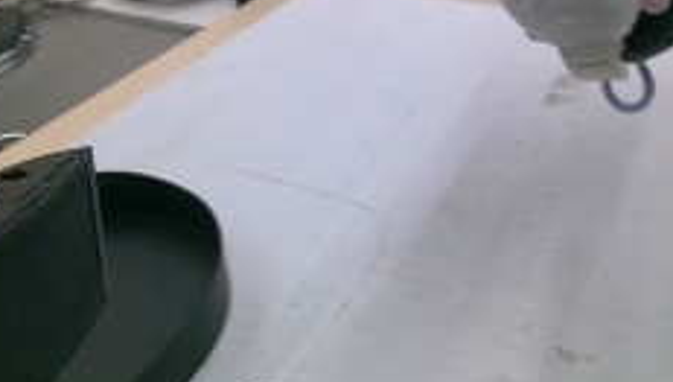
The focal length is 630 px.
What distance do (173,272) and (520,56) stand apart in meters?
0.327

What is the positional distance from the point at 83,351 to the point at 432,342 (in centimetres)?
15.8

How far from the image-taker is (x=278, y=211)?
367 mm

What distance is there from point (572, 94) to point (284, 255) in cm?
25.2

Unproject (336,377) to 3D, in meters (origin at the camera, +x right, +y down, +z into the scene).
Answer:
(0.000, 0.079, 0.276)

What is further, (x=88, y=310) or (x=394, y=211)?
(x=394, y=211)

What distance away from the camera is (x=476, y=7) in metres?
0.591

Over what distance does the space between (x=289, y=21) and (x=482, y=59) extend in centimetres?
19.0

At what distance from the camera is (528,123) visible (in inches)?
16.66

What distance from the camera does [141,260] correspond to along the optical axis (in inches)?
13.37

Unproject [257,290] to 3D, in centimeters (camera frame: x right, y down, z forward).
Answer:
(-3.9, 4.9, 31.9)

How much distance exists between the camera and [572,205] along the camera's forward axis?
1.166ft

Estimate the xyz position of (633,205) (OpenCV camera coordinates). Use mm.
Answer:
(166, 8, 352)

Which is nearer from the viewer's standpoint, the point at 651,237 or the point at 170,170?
the point at 651,237

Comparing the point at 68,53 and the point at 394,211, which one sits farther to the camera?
the point at 68,53

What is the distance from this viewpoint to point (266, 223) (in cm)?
35.9

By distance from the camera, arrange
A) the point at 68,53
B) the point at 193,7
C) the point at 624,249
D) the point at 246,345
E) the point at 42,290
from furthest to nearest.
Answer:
1. the point at 193,7
2. the point at 68,53
3. the point at 624,249
4. the point at 246,345
5. the point at 42,290

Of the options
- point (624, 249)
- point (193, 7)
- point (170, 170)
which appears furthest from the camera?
point (193, 7)

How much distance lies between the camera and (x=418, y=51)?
0.522m

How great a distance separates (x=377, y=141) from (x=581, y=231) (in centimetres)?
14.2

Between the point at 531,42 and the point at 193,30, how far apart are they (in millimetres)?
1803

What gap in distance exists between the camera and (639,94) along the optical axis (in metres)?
0.446

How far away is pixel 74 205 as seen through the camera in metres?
0.084
